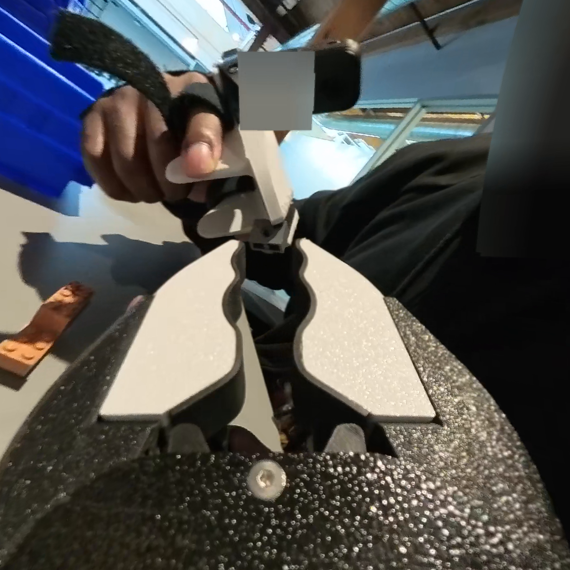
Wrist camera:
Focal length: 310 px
The depth of the orange-brown lego plate at (42, 327) is 6.4 inches.
The depth at pixel (526, 430) is 6.9 inches.
Pixel (187, 187) sits 8.0 inches from the camera.
By my estimate, pixel (277, 321) is 18.1 inches from the camera.
Of pixel (246, 333) and pixel (569, 524), the one sitting further away is pixel (246, 333).
Taking depth into account, pixel (487, 74) and the orange-brown lego plate at (42, 327) are 131.6 inches apart.
